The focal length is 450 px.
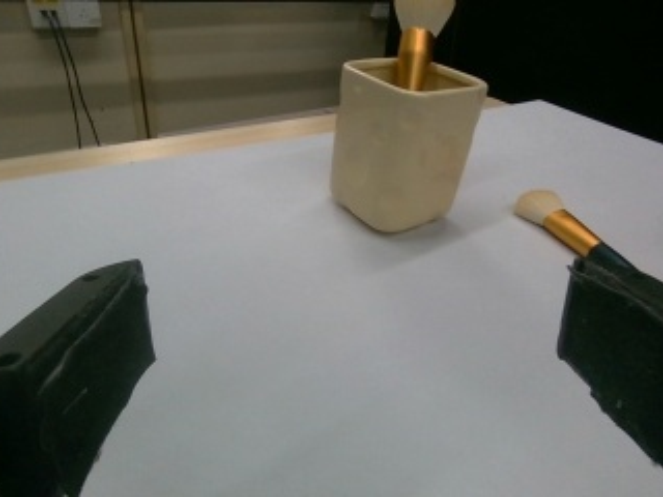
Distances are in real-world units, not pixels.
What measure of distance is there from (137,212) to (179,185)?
0.163 ft

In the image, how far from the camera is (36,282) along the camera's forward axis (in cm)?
26.1

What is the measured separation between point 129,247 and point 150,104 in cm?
127.7

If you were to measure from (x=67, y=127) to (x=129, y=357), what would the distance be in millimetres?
1448

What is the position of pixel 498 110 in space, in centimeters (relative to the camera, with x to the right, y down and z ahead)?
(22.8, -19.0, 62.9)

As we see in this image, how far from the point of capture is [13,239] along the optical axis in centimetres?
29.2

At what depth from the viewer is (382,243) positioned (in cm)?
33.4

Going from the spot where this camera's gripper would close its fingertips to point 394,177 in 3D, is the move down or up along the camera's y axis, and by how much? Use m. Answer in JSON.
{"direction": "up", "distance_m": 0.056}

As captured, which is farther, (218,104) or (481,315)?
(218,104)

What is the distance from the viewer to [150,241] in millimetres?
306

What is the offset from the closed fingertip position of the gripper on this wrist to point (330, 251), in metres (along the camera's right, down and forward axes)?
(-0.005, -0.005, 0.205)

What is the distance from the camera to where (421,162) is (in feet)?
0.999

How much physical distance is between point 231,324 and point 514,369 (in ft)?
0.518

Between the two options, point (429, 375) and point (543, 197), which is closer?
point (429, 375)

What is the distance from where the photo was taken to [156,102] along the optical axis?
141.4cm

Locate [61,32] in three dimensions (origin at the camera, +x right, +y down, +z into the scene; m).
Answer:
(-0.717, -0.574, 1.149)

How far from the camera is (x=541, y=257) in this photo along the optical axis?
34.2cm

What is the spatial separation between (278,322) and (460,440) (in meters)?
0.112

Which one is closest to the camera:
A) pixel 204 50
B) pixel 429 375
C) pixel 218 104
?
pixel 429 375

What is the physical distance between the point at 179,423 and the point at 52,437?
0.495 ft

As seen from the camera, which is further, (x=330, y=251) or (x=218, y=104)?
(x=218, y=104)

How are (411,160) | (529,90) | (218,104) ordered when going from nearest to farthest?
(411,160) → (529,90) → (218,104)

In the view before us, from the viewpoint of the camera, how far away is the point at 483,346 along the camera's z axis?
259 mm

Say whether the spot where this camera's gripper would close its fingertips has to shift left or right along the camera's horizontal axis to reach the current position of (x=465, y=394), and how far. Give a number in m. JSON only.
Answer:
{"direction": "right", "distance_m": 0.064}

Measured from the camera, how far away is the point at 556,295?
0.306m

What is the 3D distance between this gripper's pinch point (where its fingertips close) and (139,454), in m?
0.136

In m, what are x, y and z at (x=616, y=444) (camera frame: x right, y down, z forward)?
(0.135, 0.093, 0.218)
